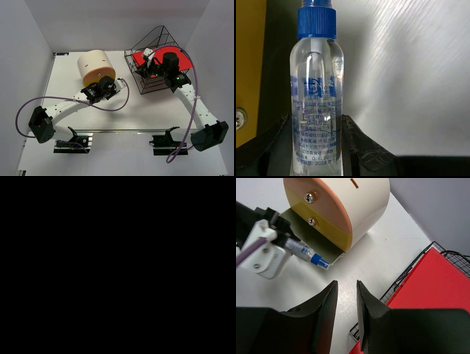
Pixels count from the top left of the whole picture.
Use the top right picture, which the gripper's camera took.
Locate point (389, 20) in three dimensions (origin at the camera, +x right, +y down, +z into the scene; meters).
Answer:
(0.040, -0.074, 0.253)

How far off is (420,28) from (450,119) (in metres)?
0.103

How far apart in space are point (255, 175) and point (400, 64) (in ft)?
0.711

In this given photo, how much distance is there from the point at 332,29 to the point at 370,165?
0.084 m

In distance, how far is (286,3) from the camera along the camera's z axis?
0.188 meters

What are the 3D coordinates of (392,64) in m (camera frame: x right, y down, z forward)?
(0.044, -0.026, 0.260)

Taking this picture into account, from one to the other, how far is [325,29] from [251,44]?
94 millimetres

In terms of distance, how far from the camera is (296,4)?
0.187 m

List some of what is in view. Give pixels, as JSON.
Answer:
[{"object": "clear spray bottle", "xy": [316, 71]}]

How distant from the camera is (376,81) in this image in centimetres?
26.9

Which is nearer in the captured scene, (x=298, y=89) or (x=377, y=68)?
(x=298, y=89)

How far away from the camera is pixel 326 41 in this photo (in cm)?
12.4

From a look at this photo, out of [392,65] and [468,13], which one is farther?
[392,65]

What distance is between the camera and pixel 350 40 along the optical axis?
27.1cm

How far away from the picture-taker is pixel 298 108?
12.5cm

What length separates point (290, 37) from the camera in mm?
195

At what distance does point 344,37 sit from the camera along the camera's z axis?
272mm

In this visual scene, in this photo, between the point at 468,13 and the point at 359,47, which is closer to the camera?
the point at 468,13
